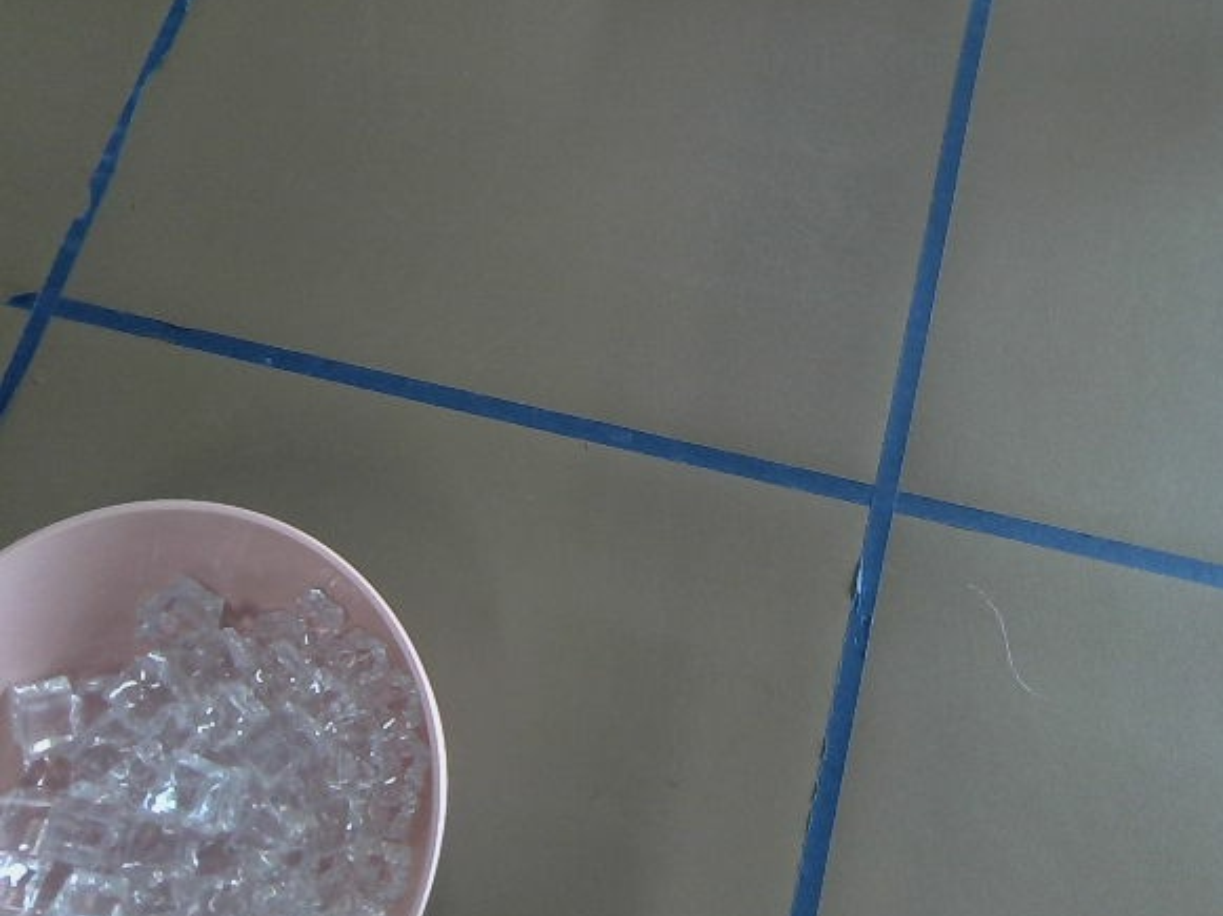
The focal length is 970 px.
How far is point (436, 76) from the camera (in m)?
0.490
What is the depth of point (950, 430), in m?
0.440
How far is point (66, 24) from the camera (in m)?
0.501
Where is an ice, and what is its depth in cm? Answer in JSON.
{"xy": [45, 706], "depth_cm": 36.7}
